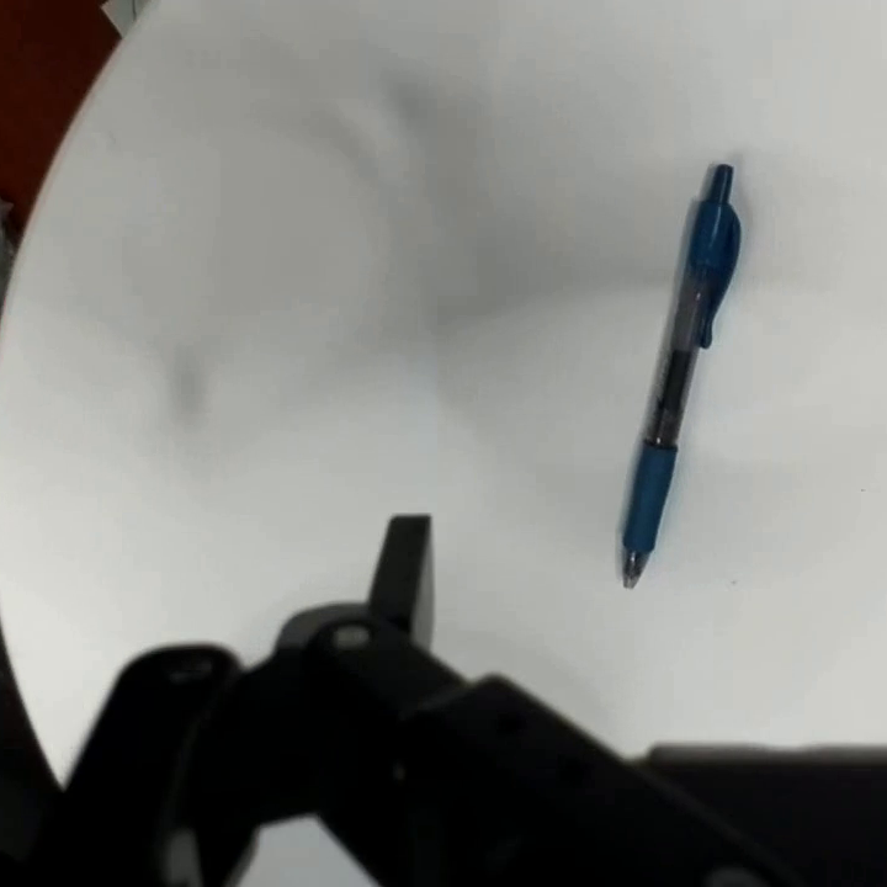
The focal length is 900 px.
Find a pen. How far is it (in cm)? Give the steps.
Pixel: (675, 378)
Endpoints: (637, 579), (729, 165)
Size in the image = sqrt((729 - 637)^2 + (579 - 165)^2) = 424 px
Physical size: about 13.0 cm
Distance = focal length * physical size / size in the image = 900 * 13.0 / 424 = 27.6 cm
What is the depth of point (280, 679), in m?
0.114
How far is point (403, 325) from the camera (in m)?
0.280
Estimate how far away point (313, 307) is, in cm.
28.0
